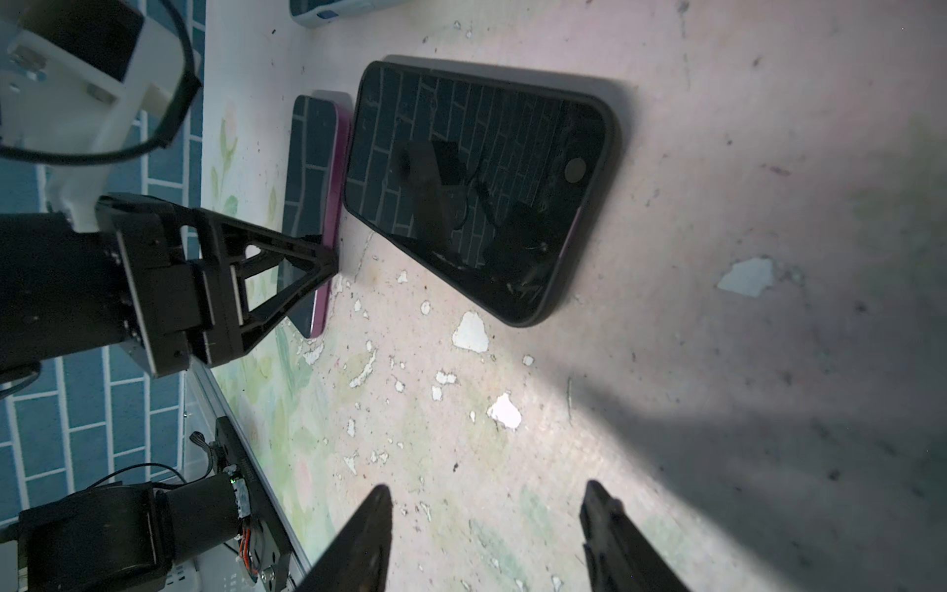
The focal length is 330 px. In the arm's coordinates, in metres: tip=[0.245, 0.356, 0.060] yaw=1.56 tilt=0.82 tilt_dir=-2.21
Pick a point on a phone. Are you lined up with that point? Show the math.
Phone: pixel (478, 159)
Where the gripper would land if lowered vertically: (553, 448)
Gap right in the picture ~ -0.025 m
Gap up in the picture ~ 0.105 m
Picture right, in the arm's axes = (cos(yaw), sin(yaw)) = (cos(1.56), sin(1.56)) = (0.011, 1.000)
Picture up, in the arm's axes = (-sin(yaw), cos(yaw)) = (-1.000, 0.011)
Move = gap right * picture right + gap up * picture up = -0.025 * (0.011, 1.000) + 0.105 * (-1.000, 0.011) = (-0.105, -0.024) m
Goal = tip + move = (0.245, 0.356) + (-0.105, -0.024) = (0.140, 0.332) m
Distance to move = sqrt((-0.105)**2 + (-0.024)**2) = 0.108 m
Lined up (within 0.02 m)? 0.108 >= 0.02, so no
